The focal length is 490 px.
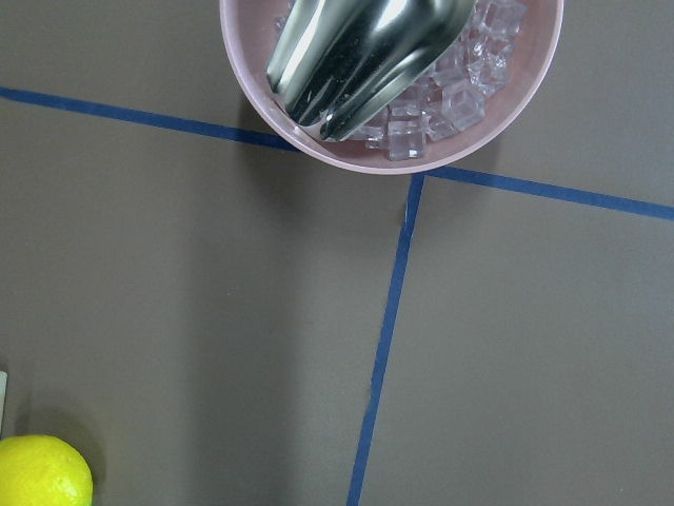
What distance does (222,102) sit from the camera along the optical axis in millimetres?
389

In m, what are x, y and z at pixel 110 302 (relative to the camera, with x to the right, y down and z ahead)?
(-0.190, 0.042, 0.406)

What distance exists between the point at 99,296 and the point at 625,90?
1.481 feet

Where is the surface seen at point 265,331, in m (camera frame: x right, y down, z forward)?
(-0.060, 0.066, 0.402)

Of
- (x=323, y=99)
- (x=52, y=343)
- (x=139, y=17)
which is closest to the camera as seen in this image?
(x=323, y=99)

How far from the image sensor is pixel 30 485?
1.202 feet

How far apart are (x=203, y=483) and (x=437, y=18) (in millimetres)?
399

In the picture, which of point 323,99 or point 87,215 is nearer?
point 323,99

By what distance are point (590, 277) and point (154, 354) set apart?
36.1 cm

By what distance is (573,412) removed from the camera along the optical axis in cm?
39.6

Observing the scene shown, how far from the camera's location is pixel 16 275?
1.338 feet

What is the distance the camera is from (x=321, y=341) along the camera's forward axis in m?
0.401

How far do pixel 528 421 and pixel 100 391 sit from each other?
0.358 meters

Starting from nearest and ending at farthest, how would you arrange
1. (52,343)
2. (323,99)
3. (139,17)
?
(323,99), (139,17), (52,343)

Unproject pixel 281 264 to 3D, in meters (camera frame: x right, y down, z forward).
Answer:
(-0.046, 0.010, 0.397)

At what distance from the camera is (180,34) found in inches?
15.20

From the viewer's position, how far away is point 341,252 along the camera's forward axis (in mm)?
394

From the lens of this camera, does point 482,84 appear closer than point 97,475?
Yes

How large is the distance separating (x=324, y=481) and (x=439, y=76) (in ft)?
1.090

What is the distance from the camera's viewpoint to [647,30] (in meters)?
0.370

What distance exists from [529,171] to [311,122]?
0.178m

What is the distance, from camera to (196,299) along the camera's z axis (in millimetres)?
403

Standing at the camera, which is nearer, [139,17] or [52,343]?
[139,17]
